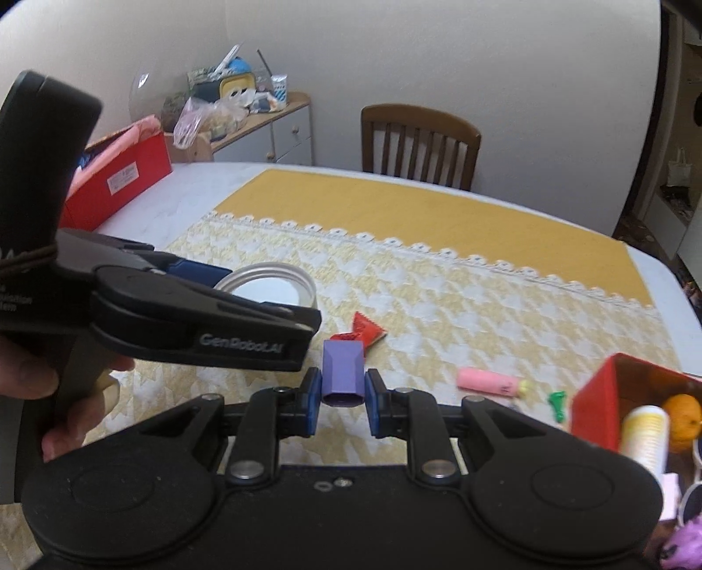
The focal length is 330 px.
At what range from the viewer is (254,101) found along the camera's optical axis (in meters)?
0.91

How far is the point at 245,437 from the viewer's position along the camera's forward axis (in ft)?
0.22

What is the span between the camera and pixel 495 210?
458 millimetres

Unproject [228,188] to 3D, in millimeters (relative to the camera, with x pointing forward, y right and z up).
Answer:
(532, -206, 197)

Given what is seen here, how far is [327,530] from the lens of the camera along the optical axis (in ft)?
0.14

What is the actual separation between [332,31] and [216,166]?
726 mm

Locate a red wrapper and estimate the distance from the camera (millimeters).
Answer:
(363, 332), 268 millimeters

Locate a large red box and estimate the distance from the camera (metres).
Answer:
(121,179), 0.501 metres

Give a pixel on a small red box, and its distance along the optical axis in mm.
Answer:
(591, 400), 191 mm

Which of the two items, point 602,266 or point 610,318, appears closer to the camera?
point 610,318

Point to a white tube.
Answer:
(648, 434)

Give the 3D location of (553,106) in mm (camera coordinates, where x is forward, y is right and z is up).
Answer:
(793, 708, 655)

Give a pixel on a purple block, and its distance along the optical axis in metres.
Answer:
(342, 368), 0.131 metres

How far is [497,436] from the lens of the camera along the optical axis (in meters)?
0.07

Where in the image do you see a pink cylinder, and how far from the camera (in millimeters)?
(484, 379), 237 millimeters

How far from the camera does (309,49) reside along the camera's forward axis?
0.92 meters

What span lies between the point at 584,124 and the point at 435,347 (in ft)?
3.66

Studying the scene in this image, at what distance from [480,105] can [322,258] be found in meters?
0.94

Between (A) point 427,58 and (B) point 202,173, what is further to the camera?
(A) point 427,58

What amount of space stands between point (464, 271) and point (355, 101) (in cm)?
96.6

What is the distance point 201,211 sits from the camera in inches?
18.68

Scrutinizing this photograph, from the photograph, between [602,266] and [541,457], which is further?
[602,266]

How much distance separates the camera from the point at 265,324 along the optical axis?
112 mm
